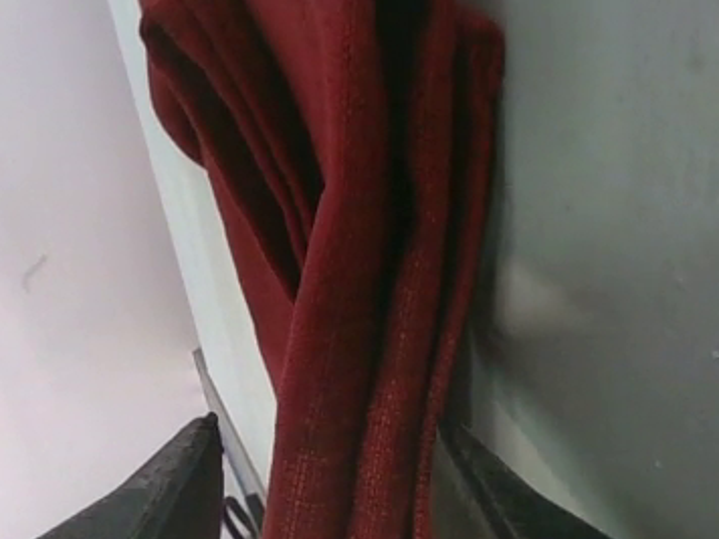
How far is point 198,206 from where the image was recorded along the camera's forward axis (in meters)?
0.472

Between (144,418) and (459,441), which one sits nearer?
(459,441)

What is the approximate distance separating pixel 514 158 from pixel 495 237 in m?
0.016

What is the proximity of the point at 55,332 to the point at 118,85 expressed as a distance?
0.730 feet

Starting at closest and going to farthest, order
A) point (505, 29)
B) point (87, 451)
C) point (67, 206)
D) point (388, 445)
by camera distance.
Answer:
point (505, 29), point (388, 445), point (67, 206), point (87, 451)

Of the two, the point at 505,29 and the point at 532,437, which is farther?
the point at 532,437

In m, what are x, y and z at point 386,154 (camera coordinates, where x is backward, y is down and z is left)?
(-0.129, -0.017, -0.004)

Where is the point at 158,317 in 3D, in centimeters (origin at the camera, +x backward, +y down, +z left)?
(-79.5, 4.5, 18.5)

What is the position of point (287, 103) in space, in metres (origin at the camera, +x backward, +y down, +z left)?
(-0.174, -0.032, 0.014)

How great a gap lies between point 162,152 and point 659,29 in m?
0.503

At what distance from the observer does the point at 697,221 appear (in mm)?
92

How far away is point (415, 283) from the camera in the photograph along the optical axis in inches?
5.21

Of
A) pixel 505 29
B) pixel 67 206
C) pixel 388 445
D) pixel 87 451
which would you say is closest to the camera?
pixel 505 29

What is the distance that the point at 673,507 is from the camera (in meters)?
0.110

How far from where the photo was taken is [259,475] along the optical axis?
589mm

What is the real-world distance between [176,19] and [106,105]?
0.564m

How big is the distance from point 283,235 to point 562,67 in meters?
0.097

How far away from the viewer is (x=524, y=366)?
14.1cm

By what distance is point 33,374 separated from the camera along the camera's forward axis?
30.22 inches

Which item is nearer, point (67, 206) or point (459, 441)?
point (459, 441)

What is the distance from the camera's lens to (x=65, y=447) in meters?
0.803

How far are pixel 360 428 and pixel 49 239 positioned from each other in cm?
64.7

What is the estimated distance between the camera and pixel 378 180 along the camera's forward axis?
0.425 feet
